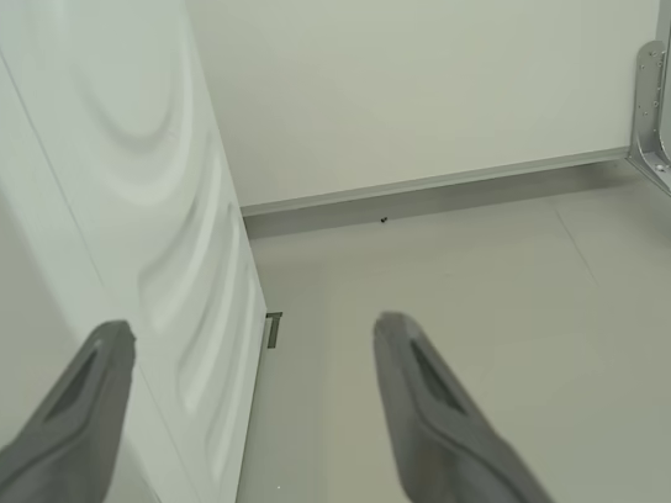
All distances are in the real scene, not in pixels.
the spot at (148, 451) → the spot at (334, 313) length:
53.9cm
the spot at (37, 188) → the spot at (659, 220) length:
98.6cm
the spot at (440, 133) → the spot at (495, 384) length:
45.5cm
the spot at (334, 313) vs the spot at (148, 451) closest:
The spot at (148, 451)
